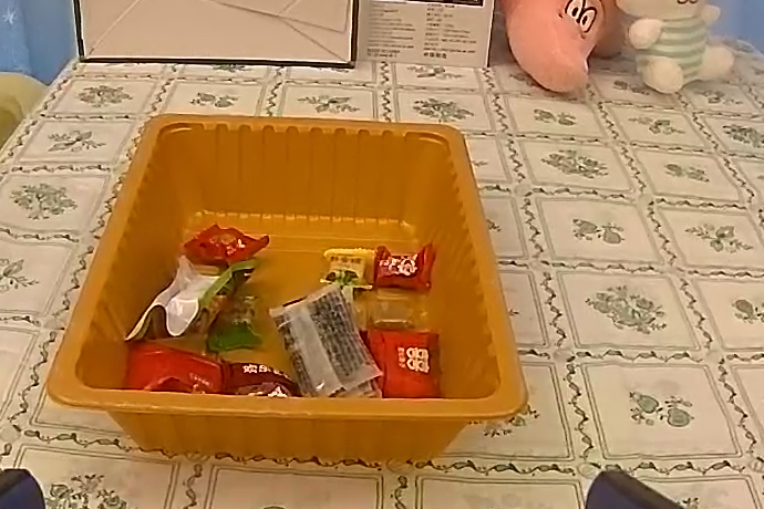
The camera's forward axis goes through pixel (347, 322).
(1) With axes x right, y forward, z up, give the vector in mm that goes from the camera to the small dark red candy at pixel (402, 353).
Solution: (46, 440, -41)
